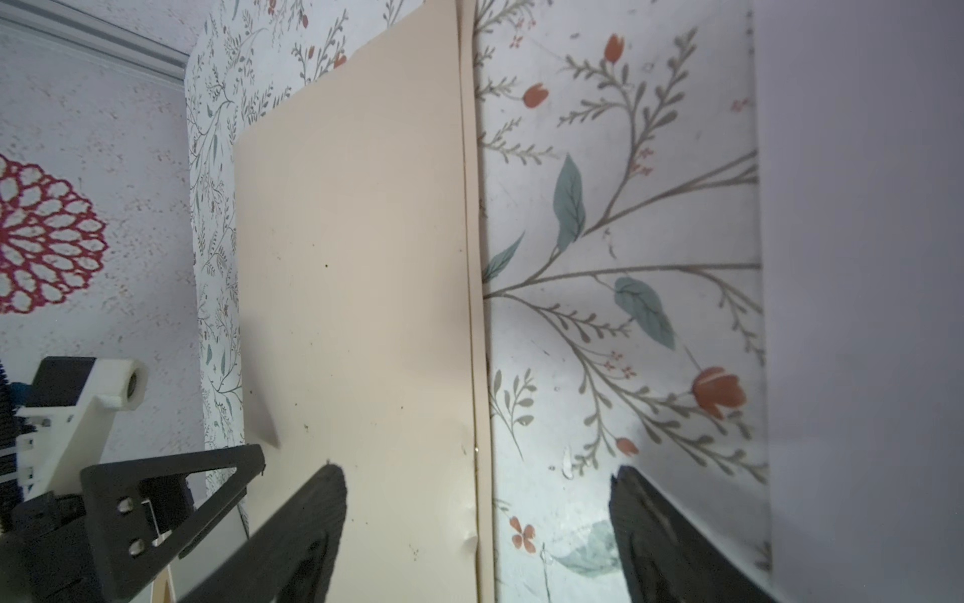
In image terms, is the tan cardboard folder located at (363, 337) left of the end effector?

Yes.

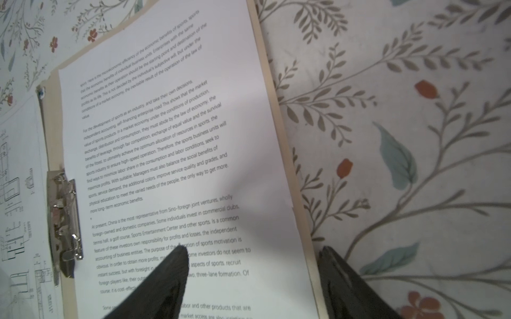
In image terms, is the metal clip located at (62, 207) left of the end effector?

Yes.

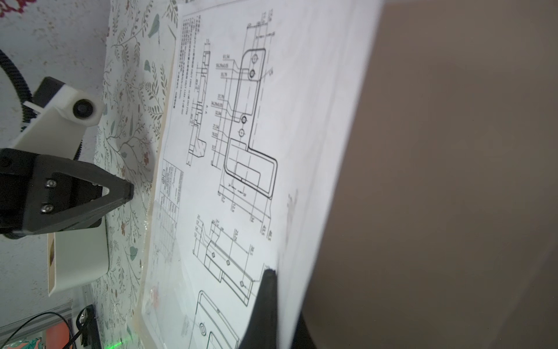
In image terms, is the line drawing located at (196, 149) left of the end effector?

Yes.

